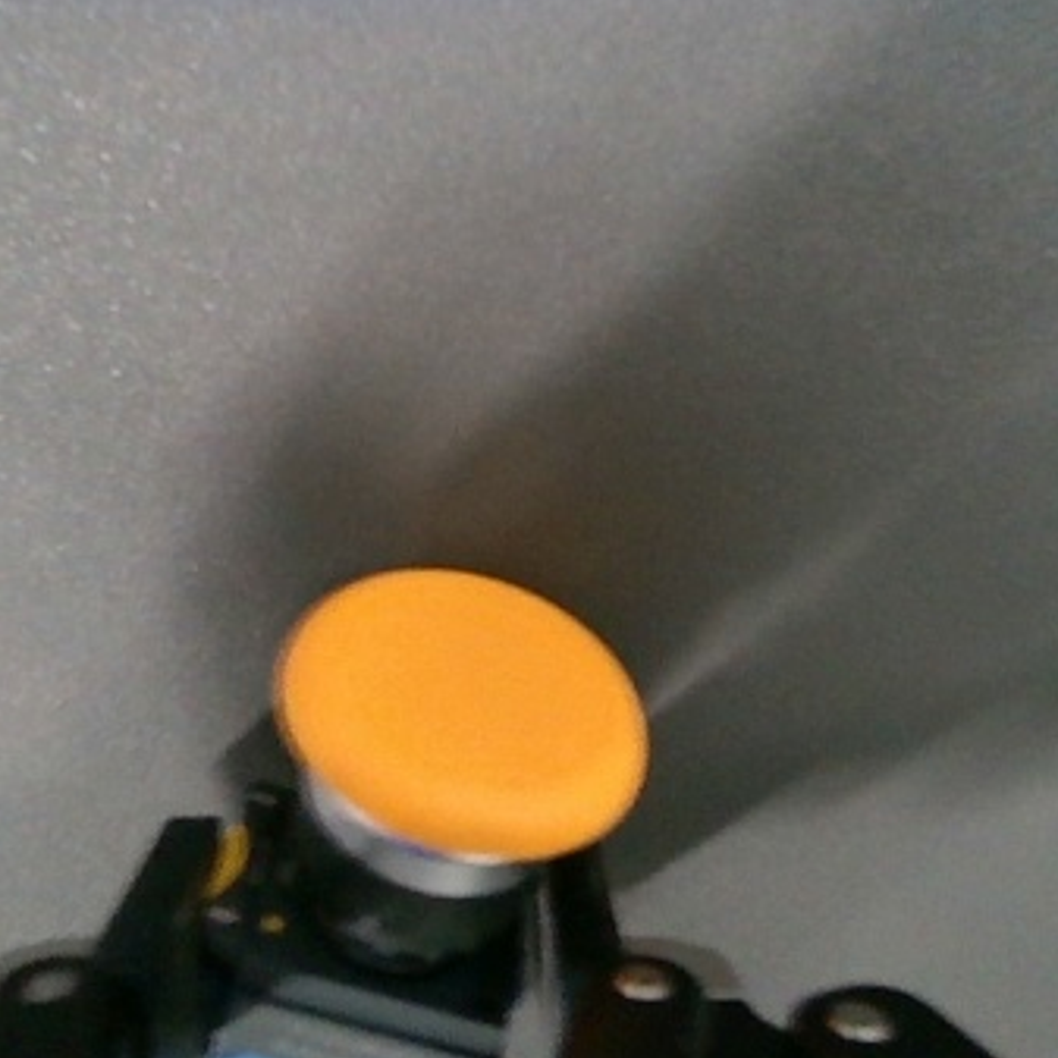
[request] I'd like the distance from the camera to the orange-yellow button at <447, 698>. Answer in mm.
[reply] 125
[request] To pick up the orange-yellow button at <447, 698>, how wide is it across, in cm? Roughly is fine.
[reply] 4
